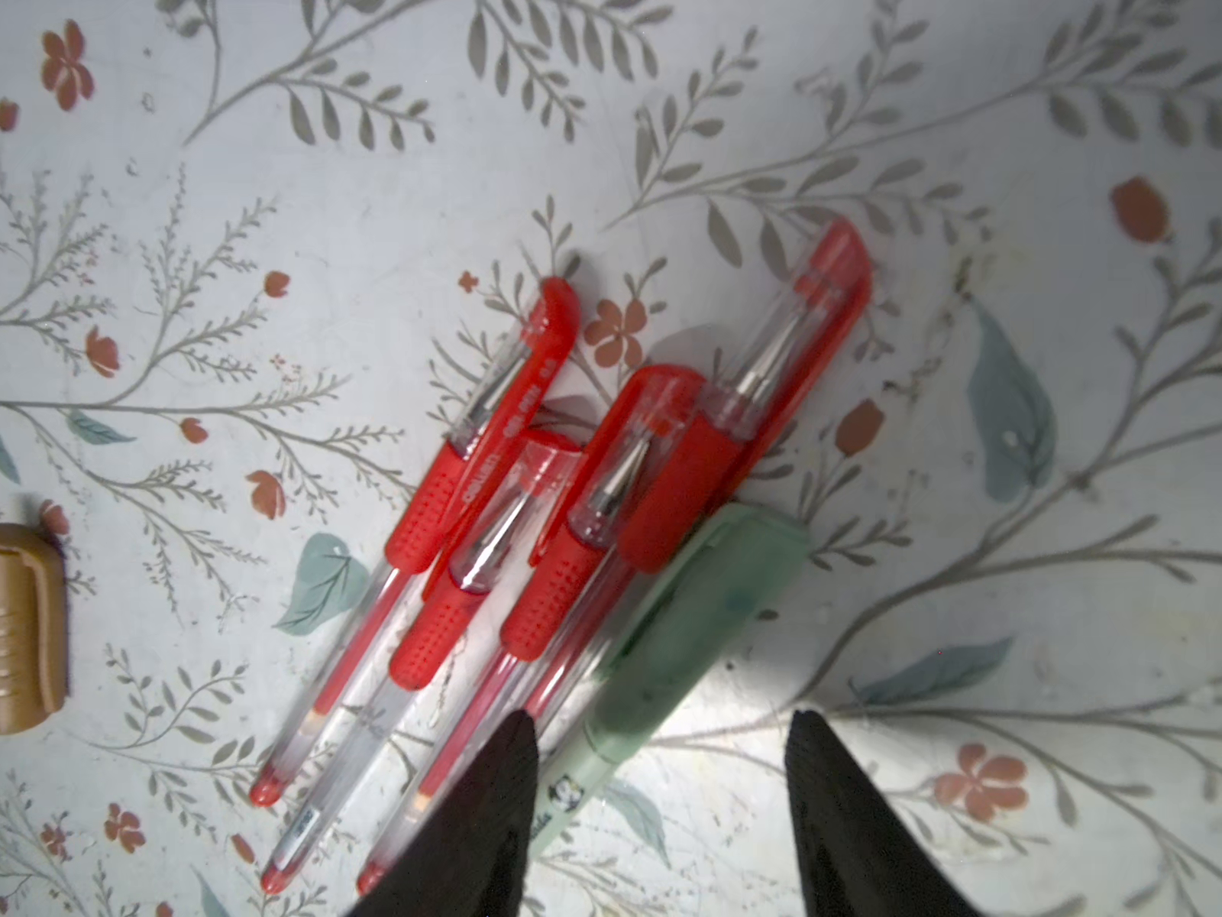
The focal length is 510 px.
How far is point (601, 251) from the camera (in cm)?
9.8
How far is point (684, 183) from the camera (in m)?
0.092
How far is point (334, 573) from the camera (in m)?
0.125
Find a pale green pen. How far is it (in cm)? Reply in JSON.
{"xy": [698, 610], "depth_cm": 9.5}
